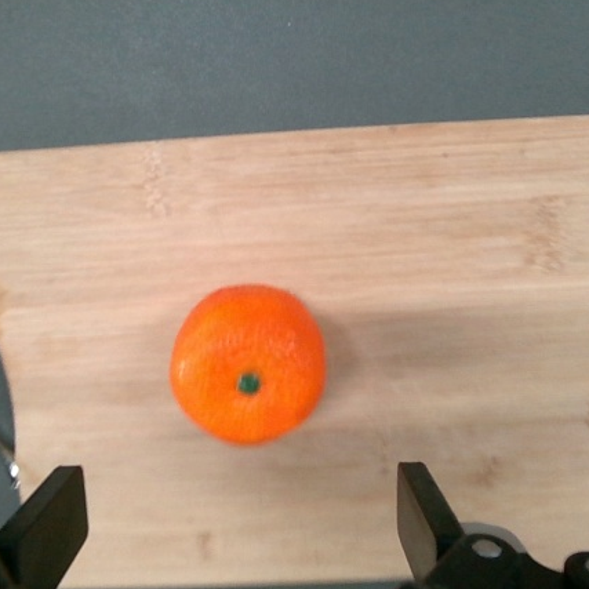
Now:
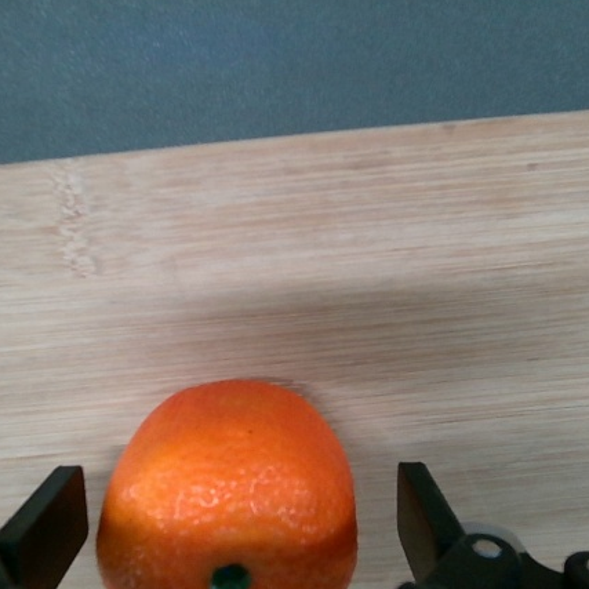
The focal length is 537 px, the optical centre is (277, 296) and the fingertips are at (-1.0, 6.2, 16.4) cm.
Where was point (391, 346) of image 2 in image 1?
[353, 269]
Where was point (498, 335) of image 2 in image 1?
[423, 264]
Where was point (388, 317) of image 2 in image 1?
[351, 250]
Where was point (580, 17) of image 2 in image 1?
[482, 59]
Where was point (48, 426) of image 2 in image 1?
[129, 315]
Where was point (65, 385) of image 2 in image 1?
[142, 288]
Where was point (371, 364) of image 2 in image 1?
[340, 280]
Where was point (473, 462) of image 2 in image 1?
[405, 350]
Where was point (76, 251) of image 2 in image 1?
[154, 200]
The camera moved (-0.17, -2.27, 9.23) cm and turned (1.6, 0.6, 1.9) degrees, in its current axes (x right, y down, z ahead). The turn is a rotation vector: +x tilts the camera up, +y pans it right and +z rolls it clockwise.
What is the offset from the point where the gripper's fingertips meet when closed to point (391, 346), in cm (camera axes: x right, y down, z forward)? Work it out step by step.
Same point in image 1: (353, 269)
Lens distortion: small
With the camera's turn undone = (353, 269) rotated by (-1.6, -0.6, -1.9) degrees = (347, 282)
Parallax in y = 282 - 346 = -64 px
Pixels from centre = 282 - 296 = -14 px
Depth = (focal length * move down - pixels from centre * move ahead) / parallax = (537 * (-2.27) - (-14) * 9.23) / (-64) = (-1218.99 - (-129.22)) / (-64) = -1089.77 / (-64) = 17.0 cm
Right of the camera = (x - centre x) * depth / focal length = (391 - 277) * 17.0 / 537 = 3.6 cm
Down from the camera = (y - centre y) * depth / focal length = (346 - 296) * 17.0 / 537 = 1.6 cm
From the fingertips = (right, down, depth) - fingertips = (3.6, 1.6, 17.0) - (-1.0, 6.2, 16.4) = (4.6, -4.6, 0.6) cm
Would closing now pinch that exact spot? no
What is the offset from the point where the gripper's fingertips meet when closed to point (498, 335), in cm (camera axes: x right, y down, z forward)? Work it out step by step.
Same point in image 1: (423, 264)
Lens distortion: small
With the camera's turn undone = (423, 264) rotated by (-1.6, -0.6, -1.9) degrees = (416, 274)
Parallax in x = 416 - 498 = -82 px
Pixels from centre = 416 - 277 = 139 px
Depth = (focal length * move right - pixels from centre * move ahead) / parallax = (537 * (-0.17) - 139 * 9.23) / (-82) = (-91.29 - 1282.97) / (-82) = -1374.26 / (-82) = 16.8 cm
Right of the camera = (x - centre x) * depth / focal length = (498 - 277) * 16.8 / 537 = 6.9 cm
Down from the camera = (y - centre y) * depth / focal length = (335 - 296) * 16.8 / 537 = 1.2 cm
From the fingertips = (right, down, depth) - fingertips = (6.9, 1.2, 16.8) - (-1.0, 6.2, 16.4) = (7.9, -5.0, 0.4) cm
Would closing now pinch that exact spot? no
